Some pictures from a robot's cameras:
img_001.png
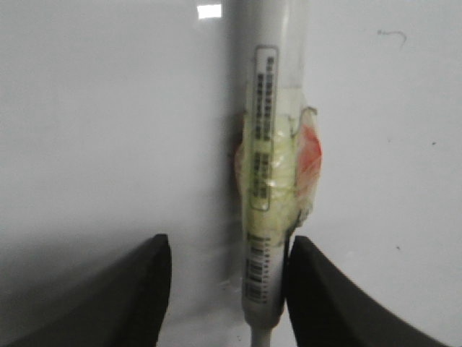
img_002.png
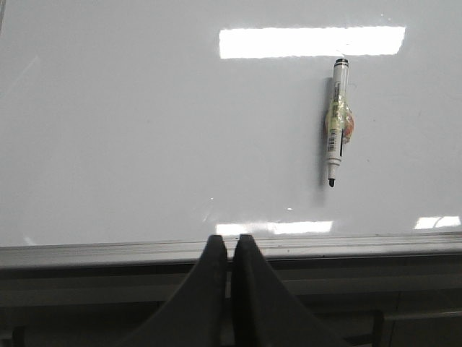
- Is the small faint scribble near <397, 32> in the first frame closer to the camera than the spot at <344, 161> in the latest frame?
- yep
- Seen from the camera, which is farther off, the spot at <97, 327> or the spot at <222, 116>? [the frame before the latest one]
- the spot at <222, 116>
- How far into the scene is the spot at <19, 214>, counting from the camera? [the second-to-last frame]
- 4.3 inches
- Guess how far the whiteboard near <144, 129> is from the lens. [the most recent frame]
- 14.0 inches
